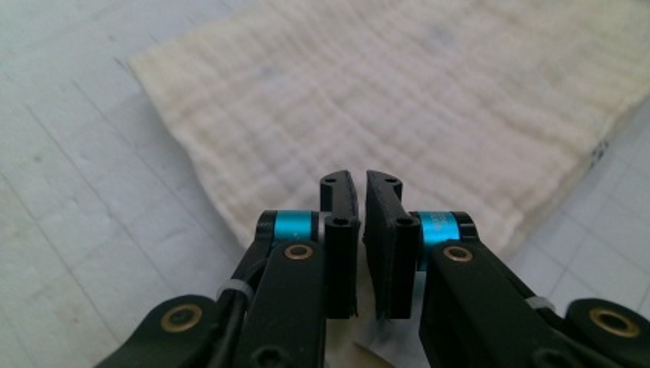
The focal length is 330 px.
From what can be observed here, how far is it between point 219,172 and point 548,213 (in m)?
0.126

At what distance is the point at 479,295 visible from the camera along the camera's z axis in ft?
0.189

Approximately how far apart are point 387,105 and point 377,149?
23mm

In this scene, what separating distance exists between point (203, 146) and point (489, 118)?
121 millimetres

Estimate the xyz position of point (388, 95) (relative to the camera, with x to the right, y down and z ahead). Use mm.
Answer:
(28, -39, 147)

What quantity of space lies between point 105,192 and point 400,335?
0.374ft

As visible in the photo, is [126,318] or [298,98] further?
[298,98]

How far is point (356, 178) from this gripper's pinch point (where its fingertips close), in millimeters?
17

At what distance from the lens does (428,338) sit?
7.3 cm

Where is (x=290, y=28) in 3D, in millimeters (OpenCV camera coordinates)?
(-17, -76, 163)

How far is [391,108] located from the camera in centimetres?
14.4

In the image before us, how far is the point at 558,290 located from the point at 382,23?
0.139m

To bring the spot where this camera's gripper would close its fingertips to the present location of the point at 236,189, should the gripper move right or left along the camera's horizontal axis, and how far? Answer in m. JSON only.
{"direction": "left", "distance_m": 0.042}

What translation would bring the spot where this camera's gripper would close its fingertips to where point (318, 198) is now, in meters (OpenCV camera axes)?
(-0.012, -0.002, 0.010)

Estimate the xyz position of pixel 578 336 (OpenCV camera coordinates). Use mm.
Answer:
(40, 24, 52)

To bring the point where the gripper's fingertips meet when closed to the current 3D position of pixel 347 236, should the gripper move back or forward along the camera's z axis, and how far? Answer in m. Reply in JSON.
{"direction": "back", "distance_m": 0.037}

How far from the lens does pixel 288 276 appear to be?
0.201ft

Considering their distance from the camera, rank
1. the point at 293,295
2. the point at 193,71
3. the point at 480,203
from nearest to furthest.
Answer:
the point at 293,295
the point at 480,203
the point at 193,71

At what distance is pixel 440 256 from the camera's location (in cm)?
6.8

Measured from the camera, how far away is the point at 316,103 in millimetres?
143

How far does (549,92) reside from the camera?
0.502 feet

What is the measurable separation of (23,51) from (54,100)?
0.114ft

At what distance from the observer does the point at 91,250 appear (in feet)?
0.365

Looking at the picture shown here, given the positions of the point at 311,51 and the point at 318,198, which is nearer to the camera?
the point at 318,198

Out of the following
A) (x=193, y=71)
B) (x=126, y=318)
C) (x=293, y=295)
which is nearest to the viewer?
(x=293, y=295)

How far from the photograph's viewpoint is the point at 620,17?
0.179 m

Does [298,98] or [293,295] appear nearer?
[293,295]
